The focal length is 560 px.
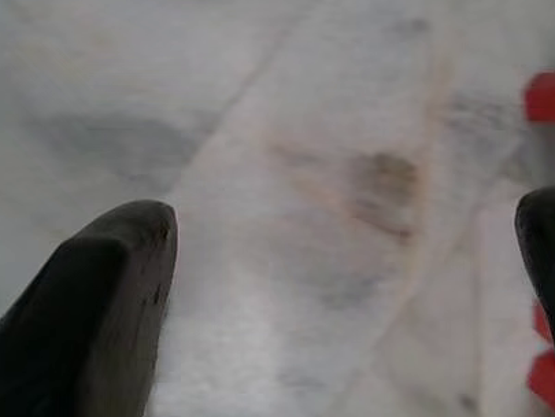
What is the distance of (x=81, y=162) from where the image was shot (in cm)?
62.6

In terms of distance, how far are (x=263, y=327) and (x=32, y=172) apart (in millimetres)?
324

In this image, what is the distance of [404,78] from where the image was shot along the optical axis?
68.6 cm

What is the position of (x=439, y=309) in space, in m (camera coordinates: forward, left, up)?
(0.729, -0.210, -0.131)

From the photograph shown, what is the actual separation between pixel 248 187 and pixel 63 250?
1.905 ft

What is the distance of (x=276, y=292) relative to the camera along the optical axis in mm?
678

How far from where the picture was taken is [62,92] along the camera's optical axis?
616 mm

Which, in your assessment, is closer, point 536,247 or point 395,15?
point 536,247

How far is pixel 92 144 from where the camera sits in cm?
62.7

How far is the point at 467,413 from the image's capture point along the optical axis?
750mm

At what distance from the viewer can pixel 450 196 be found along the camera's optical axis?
2.337ft

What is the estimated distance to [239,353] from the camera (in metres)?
0.68

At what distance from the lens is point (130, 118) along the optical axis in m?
0.63

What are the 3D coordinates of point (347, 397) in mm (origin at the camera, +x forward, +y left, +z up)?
(710, -88, -238)

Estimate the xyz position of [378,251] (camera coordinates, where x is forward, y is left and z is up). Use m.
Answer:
(0.698, -0.127, -0.054)

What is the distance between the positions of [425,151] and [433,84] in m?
0.09

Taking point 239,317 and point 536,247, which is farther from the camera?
point 239,317

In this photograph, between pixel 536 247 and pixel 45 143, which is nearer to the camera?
pixel 536 247

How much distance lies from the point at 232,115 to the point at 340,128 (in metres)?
0.13

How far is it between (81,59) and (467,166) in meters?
0.49

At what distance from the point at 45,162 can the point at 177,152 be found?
0.484 feet
